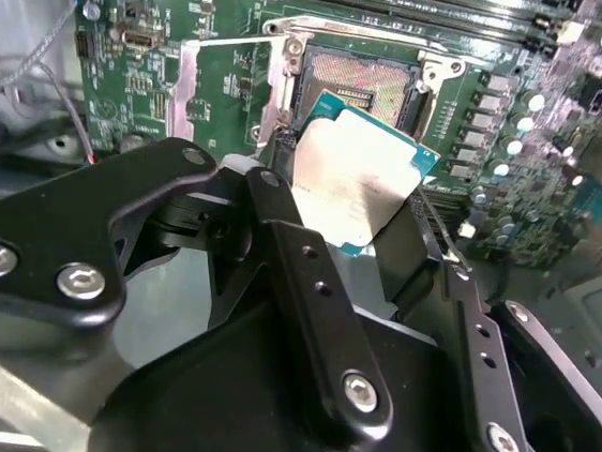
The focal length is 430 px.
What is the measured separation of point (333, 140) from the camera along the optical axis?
0.444 ft

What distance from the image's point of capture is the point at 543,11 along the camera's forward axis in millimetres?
189

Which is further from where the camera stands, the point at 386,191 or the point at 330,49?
the point at 330,49

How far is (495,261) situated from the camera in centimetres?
28.6

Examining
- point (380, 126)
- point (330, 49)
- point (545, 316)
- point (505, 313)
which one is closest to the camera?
point (505, 313)

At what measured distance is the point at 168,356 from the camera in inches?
2.50

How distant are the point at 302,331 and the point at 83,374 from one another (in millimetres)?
32

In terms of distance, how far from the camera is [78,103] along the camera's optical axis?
0.806 feet

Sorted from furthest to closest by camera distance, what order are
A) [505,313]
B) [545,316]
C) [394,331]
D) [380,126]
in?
[545,316] → [380,126] → [505,313] → [394,331]

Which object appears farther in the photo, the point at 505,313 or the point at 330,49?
the point at 330,49

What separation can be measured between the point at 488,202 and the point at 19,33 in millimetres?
282

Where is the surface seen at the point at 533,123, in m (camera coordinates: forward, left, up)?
(0.226, -0.128, 0.056)

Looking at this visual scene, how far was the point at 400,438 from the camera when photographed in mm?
66

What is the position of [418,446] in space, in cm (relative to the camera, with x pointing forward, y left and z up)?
(6.7, -1.8, -3.4)

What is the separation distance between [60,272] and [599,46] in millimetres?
248

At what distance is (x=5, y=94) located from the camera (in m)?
0.242

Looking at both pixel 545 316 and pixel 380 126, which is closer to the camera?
pixel 380 126

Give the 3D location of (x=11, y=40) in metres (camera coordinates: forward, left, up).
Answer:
(0.226, 0.156, 0.100)

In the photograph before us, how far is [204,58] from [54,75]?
92 millimetres

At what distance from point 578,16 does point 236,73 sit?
0.161 meters

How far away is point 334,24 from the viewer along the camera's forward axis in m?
0.198

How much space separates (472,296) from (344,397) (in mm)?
62

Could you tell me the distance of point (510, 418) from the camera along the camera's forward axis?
0.072 meters
